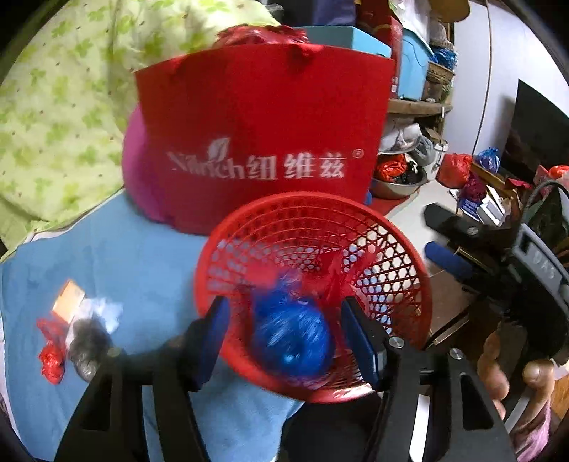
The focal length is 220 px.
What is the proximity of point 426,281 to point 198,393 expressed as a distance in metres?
0.307

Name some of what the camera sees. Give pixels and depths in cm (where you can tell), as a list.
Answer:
- red paper bag (263, 141): 23.0 cm
- blue cloth (125, 256): 37.4 cm
- red mesh basket (391, 256)
- crumpled blue plastic bag (291, 341)
- green floral quilt (53, 106)
- red wrapper (51, 355)

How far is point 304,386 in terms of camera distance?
134mm

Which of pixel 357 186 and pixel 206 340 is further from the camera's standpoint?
pixel 357 186

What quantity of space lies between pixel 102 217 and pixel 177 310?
0.465 m

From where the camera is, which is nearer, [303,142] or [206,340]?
[206,340]

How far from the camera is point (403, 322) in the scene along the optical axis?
204mm

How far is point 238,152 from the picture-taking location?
24.1 centimetres

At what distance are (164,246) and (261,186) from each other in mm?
255

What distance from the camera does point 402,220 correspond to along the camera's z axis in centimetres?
113.2

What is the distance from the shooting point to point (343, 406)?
0.217m

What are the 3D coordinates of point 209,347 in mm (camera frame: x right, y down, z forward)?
(-33, 46, 84)

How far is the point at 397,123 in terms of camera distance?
2.911 feet

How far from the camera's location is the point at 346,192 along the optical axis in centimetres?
29.7

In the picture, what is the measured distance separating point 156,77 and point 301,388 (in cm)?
35.0

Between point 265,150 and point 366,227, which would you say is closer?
point 265,150

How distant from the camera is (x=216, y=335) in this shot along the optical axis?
0.096 m

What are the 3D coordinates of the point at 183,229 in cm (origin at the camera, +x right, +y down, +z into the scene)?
(-20.5, -2.9, 41.2)
